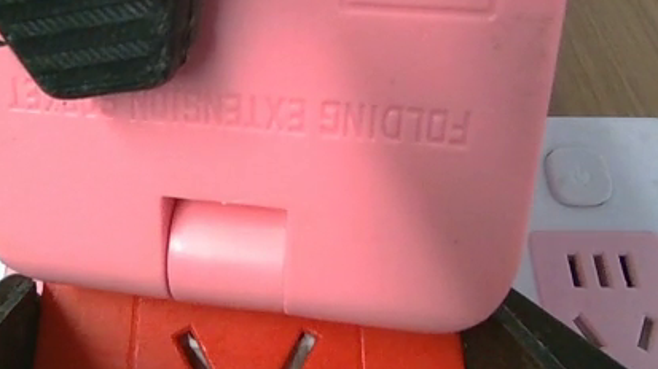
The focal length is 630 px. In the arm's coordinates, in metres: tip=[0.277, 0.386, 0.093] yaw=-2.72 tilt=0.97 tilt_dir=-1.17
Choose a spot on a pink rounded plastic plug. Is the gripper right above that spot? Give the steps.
Pink rounded plastic plug: pixel (333, 163)
Spot straight below the gripper: (246, 308)
Offset right in the image: about 0.008 m
Offset up in the image: about 0.007 m
Image right, in the arm's axes = (cos(yaw), sin(yaw)) = (cos(-2.72), sin(-2.72)) = (-0.912, -0.409)
Image up, in the arm's axes = (-sin(yaw), cos(yaw)) = (0.409, -0.912)
Move = offset right * image right + offset up * image up = 0.008 * (-0.912, -0.409) + 0.007 * (0.409, -0.912) = (-0.004, -0.010) m
Target = tip + move = (0.277, 0.386) + (-0.004, -0.010) = (0.273, 0.376) m
Distance to move = sqrt((-0.004)^2 + (-0.010)^2) = 0.011 m
Lined up (within 0.02 m)? 0.011 < 0.02, so yes
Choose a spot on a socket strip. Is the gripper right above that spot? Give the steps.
Socket strip: pixel (642, 199)
Spot straight below the gripper: (246, 308)
Offset right in the image: about 0.102 m
Offset up in the image: about 0.035 m
Image right, in the arm's axes = (cos(yaw), sin(yaw)) = (cos(-2.72), sin(-2.72)) = (-0.912, -0.409)
Image up, in the arm's axes = (-sin(yaw), cos(yaw)) = (0.409, -0.912)
Move = offset right * image right + offset up * image up = 0.102 * (-0.912, -0.409) + 0.035 * (0.409, -0.912) = (-0.079, -0.074) m
Target = tip + move = (0.277, 0.386) + (-0.079, -0.074) = (0.198, 0.312) m
Distance to move = sqrt((-0.079)^2 + (-0.074)^2) = 0.108 m
Lined up (within 0.02 m)? 0.108 >= 0.02, so no
